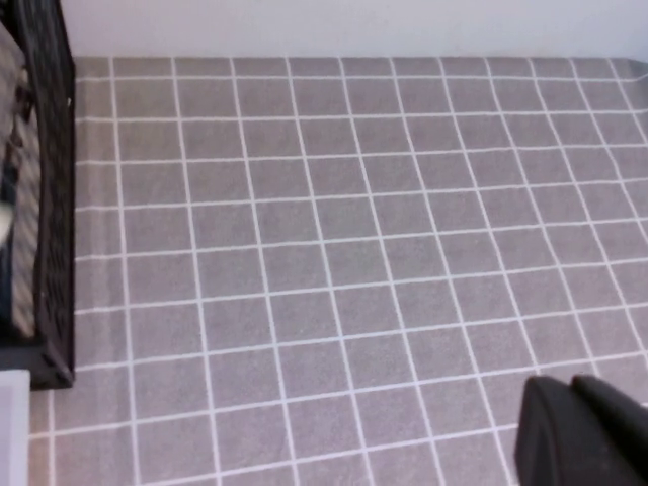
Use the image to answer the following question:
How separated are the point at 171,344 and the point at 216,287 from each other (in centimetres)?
5.3

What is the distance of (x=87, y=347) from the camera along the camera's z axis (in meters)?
0.41

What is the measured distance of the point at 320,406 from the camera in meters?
0.42

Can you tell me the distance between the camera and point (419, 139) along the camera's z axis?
0.55m

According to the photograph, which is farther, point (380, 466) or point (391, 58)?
point (391, 58)

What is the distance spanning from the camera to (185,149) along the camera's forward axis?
0.49m

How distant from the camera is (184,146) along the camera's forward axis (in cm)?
49.3

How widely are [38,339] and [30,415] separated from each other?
0.10 m

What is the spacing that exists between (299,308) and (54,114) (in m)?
0.21

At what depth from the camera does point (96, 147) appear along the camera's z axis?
0.47m

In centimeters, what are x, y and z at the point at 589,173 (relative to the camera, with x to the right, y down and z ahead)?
(25.1, -7.8, 58.1)

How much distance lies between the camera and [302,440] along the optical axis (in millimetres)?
412

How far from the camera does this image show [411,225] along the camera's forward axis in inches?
20.07

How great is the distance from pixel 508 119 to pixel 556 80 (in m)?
0.09

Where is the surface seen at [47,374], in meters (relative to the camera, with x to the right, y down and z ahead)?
(-0.159, 0.068, 0.359)

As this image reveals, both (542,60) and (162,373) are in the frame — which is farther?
(542,60)

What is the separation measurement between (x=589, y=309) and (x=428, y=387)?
0.541 feet

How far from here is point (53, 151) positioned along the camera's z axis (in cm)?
39.1

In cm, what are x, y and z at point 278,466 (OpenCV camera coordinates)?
(-2.8, 13.6, 40.1)

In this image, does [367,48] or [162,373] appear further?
[367,48]

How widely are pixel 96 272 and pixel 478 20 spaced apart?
0.40m
